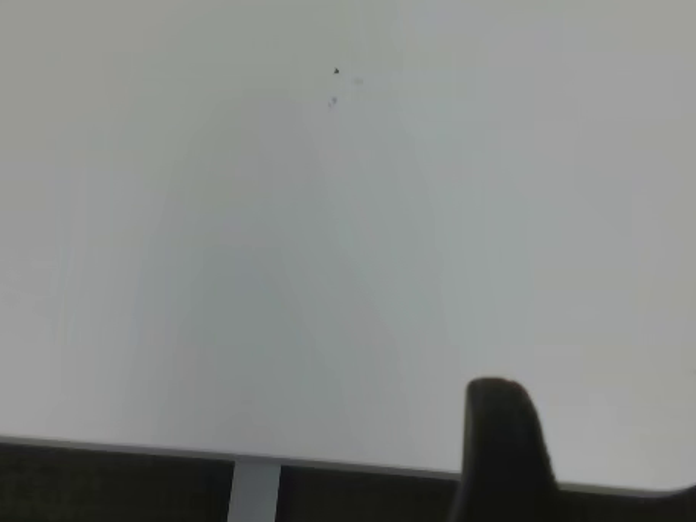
Is the surface at <686, 104> less than 31 inches from the camera? Return JSON.
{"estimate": true}
What's the range from the camera to the surface at <589, 196>? Use inches. Return JSON.
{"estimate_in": 20.9}
Seen from the camera, which is farther off, the surface at <599, 509> or the surface at <391, 391>? Return JSON.
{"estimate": "surface at <599, 509>"}
Can you tell me which is farther away, the surface at <544, 420> or the surface at <550, 64>? Return JSON.
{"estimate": "surface at <550, 64>"}
